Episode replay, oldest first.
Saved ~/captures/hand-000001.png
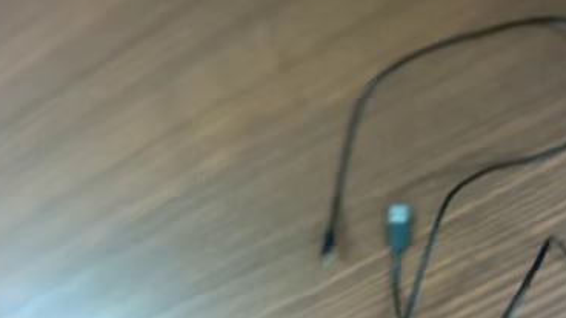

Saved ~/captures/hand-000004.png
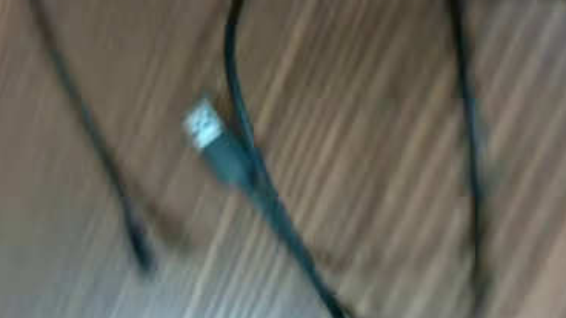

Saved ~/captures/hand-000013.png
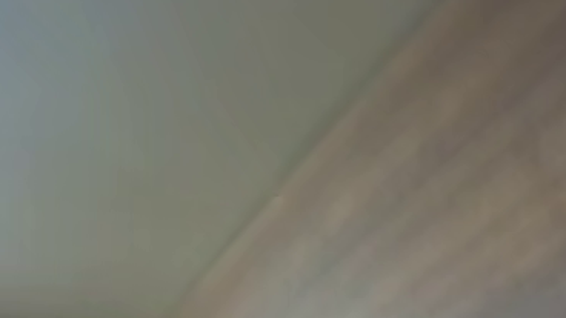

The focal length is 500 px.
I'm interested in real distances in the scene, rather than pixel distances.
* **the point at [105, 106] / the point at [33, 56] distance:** 113 mm
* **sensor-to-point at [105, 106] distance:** 714 mm
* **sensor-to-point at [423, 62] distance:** 607 mm
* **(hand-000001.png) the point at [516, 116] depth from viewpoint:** 357 mm
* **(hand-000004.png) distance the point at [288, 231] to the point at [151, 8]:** 97 mm
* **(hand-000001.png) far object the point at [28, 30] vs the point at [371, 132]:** the point at [28, 30]
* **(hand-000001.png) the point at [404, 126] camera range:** 377 mm
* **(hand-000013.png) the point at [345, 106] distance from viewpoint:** 729 mm
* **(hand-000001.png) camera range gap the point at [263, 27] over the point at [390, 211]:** 72 mm
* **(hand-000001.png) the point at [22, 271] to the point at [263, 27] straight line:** 303 mm
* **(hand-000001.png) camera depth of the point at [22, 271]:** 434 mm
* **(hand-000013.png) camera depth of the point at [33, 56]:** 662 mm
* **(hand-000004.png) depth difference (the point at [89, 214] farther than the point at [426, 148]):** 34 mm
